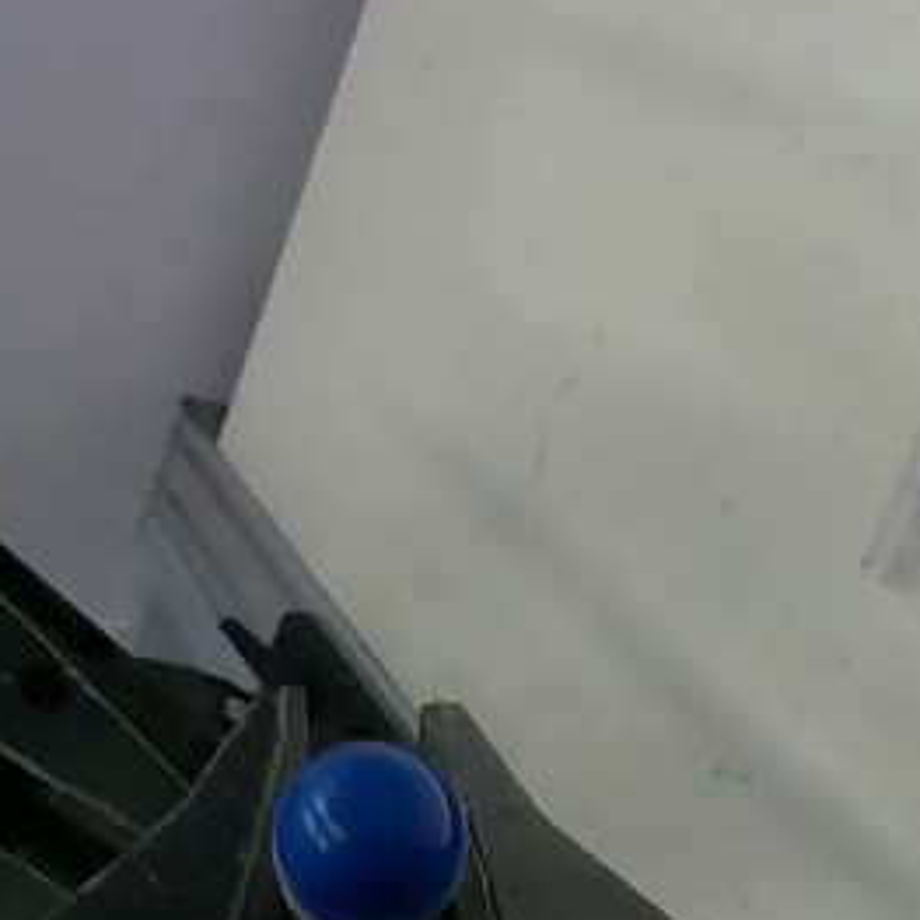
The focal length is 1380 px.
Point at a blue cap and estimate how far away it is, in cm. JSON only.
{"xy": [369, 830], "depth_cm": 9.1}
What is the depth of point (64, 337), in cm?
72.9
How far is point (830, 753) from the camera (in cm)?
37.7
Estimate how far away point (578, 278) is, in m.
0.50
